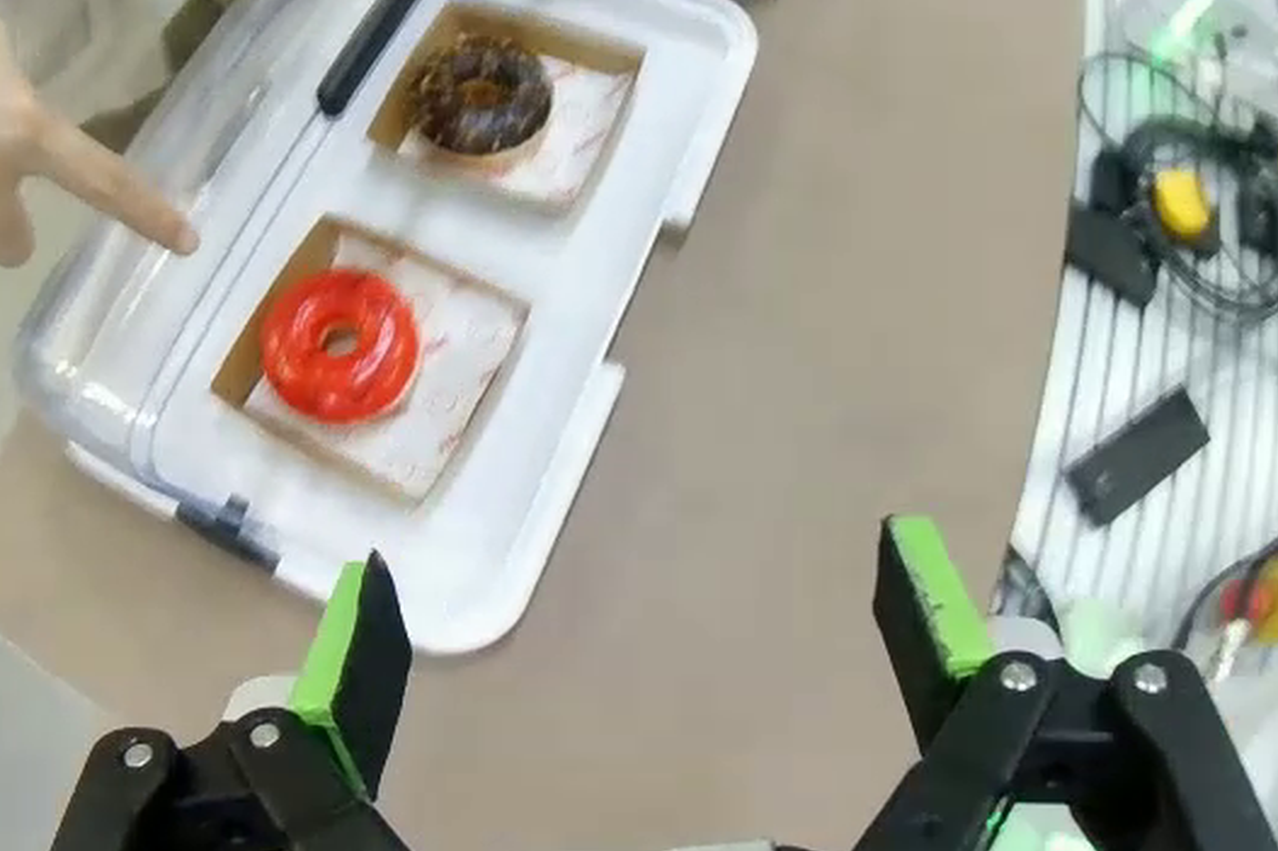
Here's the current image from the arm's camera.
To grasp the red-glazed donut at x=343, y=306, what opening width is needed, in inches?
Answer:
Maybe 3.5 in.
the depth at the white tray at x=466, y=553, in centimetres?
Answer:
It's roughly 45.3 cm from the lens.
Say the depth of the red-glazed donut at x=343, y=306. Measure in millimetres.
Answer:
480 mm.
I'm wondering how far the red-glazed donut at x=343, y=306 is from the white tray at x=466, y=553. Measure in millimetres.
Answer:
Roughly 152 mm.
